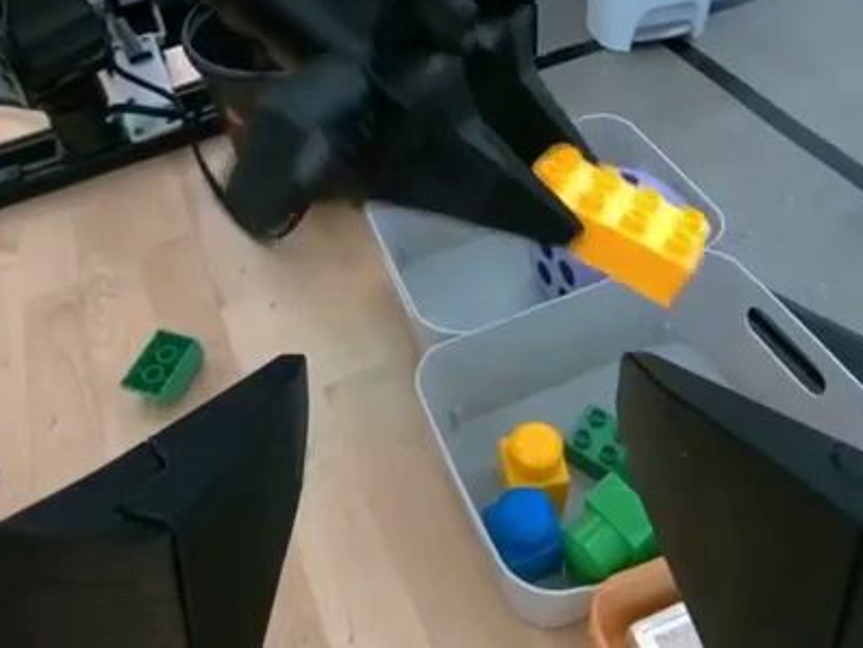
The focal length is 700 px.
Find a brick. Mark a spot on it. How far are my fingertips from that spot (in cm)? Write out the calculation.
Where the fingertips would meet: at (462, 380), depth: about 10.9 cm
Brick: at (629, 225), depth: about 24.1 cm
Ahead = object depth - fingertip depth = 24.1 - 10.9 = 13.2 cm
Right of the fingertips: about 7.0 cm
Down from the fingertips: about -3.1 cm
Distance = sqrt(ahead^2 + right^2 + down^2) = sqrt(13.2^2 + 7.0^2 + (-3.1)^2) = 15.3 cm
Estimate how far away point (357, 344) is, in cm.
48.1
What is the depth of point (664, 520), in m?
0.091
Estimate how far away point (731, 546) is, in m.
0.076
